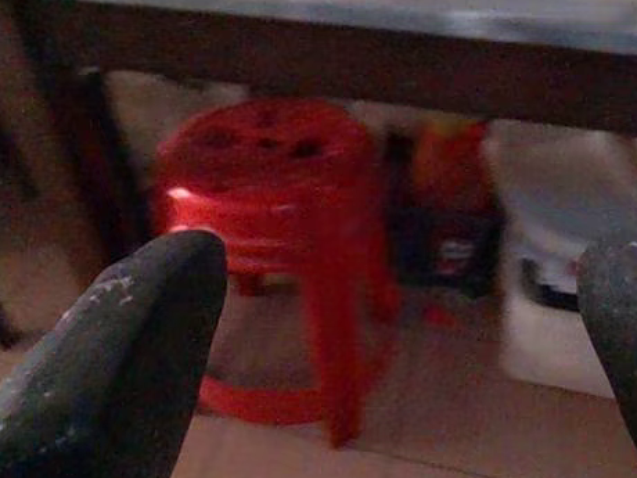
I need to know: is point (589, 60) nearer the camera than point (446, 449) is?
yes

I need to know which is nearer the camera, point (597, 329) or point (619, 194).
point (597, 329)

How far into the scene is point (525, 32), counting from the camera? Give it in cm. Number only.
38.9

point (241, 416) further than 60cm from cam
yes

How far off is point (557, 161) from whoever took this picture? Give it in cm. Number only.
98.0

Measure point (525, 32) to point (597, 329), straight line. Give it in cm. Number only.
35.5

